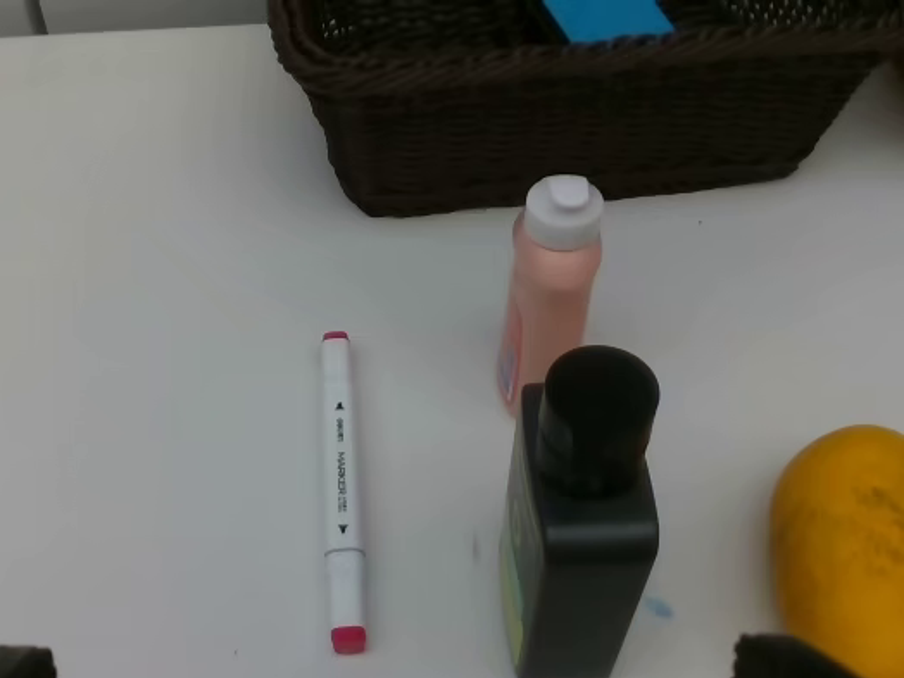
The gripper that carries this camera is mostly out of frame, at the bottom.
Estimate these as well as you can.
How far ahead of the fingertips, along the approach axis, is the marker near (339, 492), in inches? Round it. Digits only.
11
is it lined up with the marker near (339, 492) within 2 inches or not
nope
